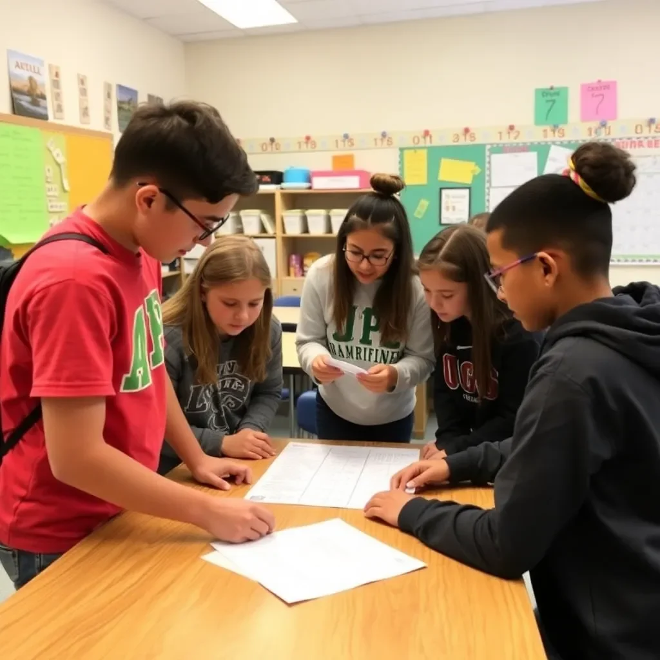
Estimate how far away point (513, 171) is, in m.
4.766
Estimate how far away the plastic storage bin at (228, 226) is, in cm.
518.8
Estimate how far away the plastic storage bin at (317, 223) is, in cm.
487.9
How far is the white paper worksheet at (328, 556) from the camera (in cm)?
104.2
